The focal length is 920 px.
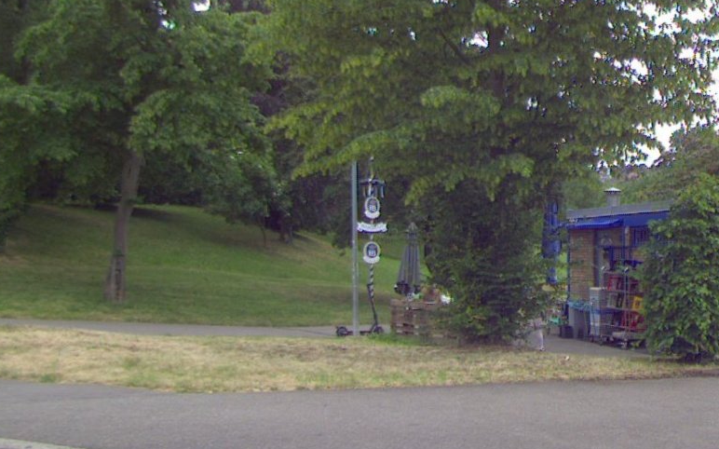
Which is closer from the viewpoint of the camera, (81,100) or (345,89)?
(345,89)

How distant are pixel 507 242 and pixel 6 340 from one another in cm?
623

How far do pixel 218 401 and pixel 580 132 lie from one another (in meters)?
5.54

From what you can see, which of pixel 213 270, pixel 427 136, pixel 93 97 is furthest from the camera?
pixel 213 270

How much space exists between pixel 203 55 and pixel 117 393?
13613 mm

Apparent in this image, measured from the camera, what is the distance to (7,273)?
25300 mm

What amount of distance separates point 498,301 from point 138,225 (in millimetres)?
28794

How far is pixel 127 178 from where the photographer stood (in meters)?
23.3

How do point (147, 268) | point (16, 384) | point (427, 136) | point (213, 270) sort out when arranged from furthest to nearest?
point (213, 270)
point (147, 268)
point (427, 136)
point (16, 384)

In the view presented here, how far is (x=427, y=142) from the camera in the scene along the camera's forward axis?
12157mm

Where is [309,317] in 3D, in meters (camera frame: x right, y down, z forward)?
(-1.20, 2.29, 24.25)

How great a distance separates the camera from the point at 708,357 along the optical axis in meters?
11.2

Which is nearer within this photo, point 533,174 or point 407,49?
point 407,49

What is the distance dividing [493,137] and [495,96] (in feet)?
2.42

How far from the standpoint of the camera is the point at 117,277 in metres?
27.4

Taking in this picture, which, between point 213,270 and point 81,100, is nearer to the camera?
point 81,100

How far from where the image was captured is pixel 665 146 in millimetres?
28998

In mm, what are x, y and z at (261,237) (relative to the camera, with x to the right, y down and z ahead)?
(-4331, 597, 44052)

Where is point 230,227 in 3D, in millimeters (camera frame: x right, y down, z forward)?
(-5804, 156, 45049)

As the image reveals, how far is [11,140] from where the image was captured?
23.5 m

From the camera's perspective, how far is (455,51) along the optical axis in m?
14.3

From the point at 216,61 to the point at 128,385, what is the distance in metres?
13.6

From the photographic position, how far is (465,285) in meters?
12.7
